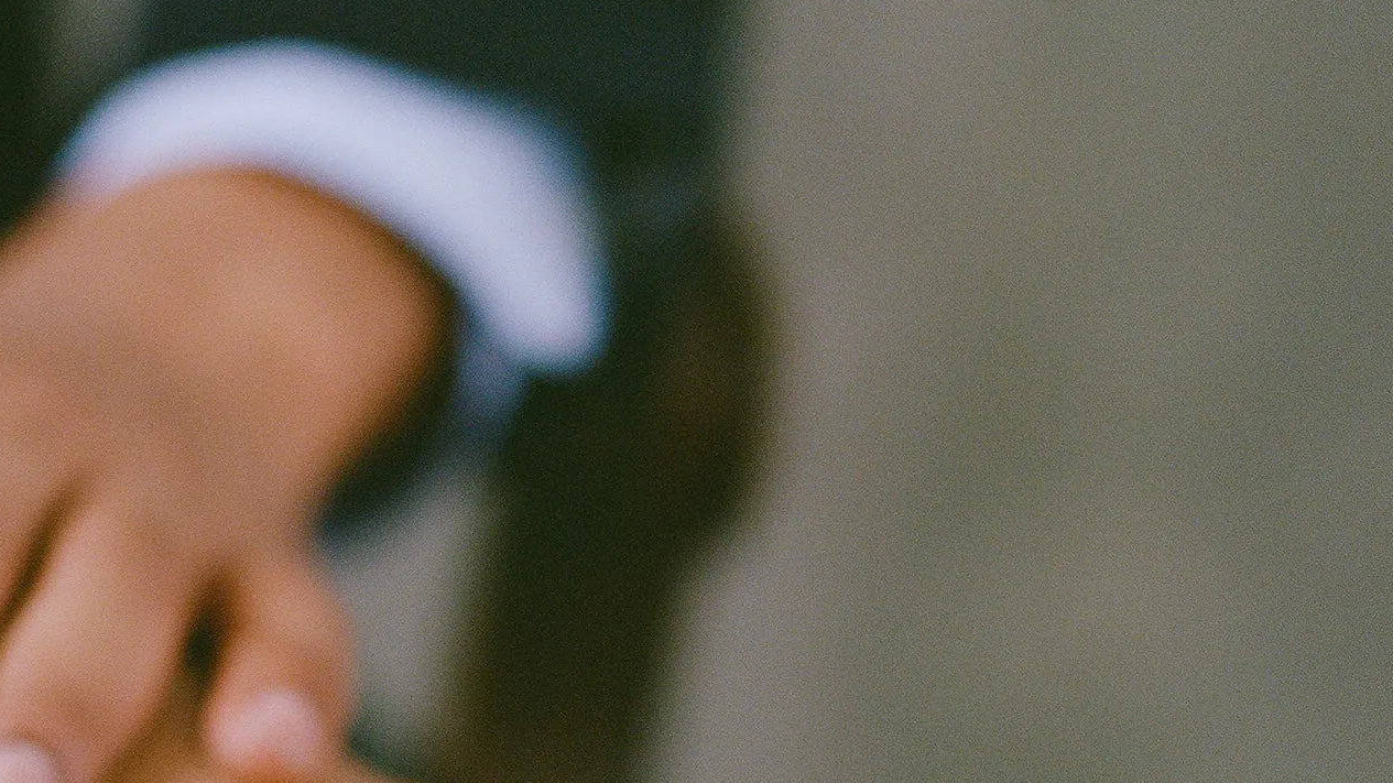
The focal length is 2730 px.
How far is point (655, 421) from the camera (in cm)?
47.7
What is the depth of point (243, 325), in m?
0.430
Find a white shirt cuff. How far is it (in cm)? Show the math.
Location: (392, 176)
Endpoints: (140, 69), (601, 294)
Size in pixels = sqrt((601 - 140)^2 + (294 - 69)^2) = 513 px
True size ≈ 8.6 cm
Depth = focal length * true size / size in pixels = 2730 * 8.6 / 513 = 45.8 cm
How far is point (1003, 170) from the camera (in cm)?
73.9
